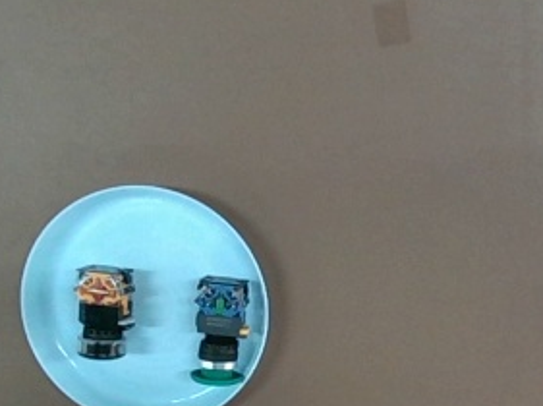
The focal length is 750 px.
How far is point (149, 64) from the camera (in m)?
0.54
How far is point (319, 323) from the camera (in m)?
0.57
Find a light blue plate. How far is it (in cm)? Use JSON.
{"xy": [153, 231], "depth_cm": 55.9}
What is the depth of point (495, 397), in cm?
58.7
